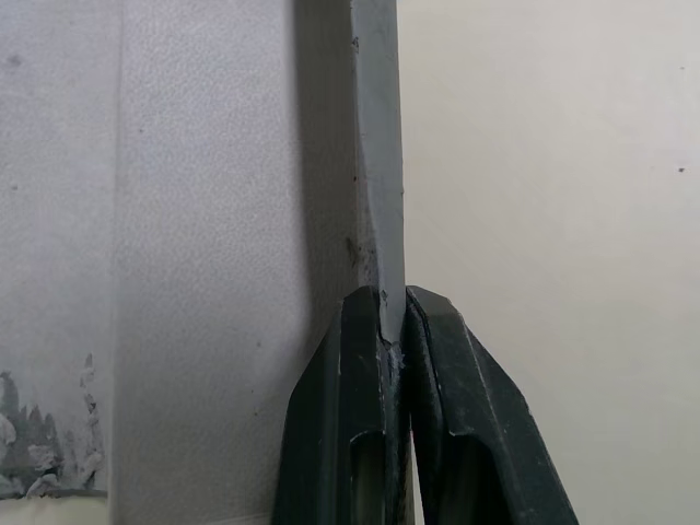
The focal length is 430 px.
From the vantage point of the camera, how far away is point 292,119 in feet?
0.352

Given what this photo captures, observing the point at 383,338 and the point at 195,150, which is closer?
the point at 383,338

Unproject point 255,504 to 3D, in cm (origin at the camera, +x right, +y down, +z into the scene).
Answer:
(-2.0, 5.1, 9.1)

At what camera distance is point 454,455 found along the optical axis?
0.060 m

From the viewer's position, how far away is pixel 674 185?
104 millimetres

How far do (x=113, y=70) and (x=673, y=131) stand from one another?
0.459 ft

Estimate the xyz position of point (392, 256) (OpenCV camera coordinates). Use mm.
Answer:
(8, -1, 83)

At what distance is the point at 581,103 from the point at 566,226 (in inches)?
1.27

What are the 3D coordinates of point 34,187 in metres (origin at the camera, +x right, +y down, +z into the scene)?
(-0.079, -0.019, 0.107)

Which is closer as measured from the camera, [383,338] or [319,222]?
[383,338]

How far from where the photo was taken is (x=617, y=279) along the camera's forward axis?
10.4 cm

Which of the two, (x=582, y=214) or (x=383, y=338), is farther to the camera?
(x=582, y=214)

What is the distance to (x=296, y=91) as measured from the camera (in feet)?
0.356

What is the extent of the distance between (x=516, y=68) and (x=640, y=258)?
0.057m

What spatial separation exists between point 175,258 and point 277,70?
0.175 feet

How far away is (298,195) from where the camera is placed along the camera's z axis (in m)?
0.104

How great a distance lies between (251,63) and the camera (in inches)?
4.29

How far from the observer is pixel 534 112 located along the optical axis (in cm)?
11.0

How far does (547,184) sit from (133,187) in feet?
0.330

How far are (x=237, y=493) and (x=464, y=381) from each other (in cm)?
5.7

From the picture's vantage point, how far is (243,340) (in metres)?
0.096
